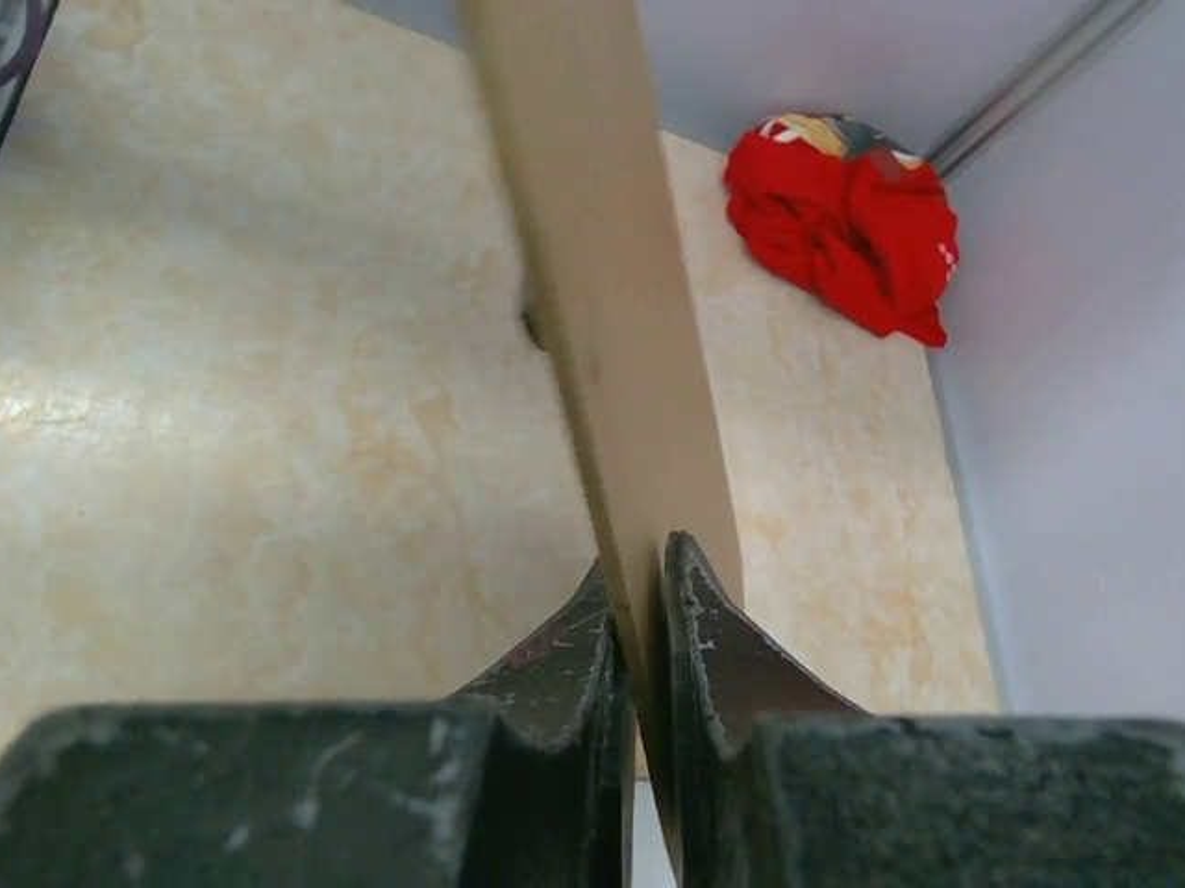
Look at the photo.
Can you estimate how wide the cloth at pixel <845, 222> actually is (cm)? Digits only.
23.5
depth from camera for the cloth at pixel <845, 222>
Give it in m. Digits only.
0.705
